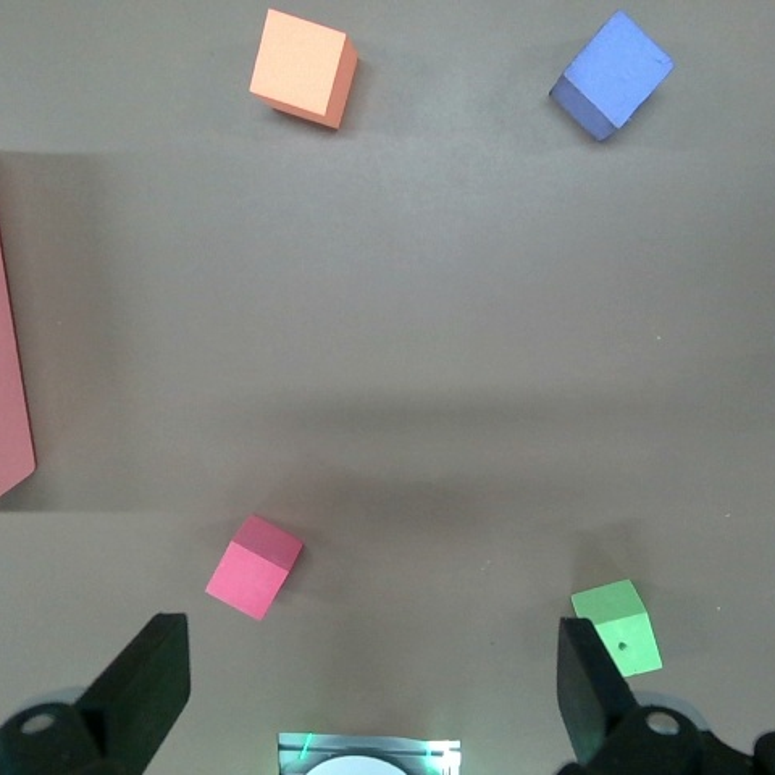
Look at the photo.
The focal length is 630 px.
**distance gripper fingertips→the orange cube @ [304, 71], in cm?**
43.3

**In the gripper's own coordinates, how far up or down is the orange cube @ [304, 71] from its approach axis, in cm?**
up: 27.6

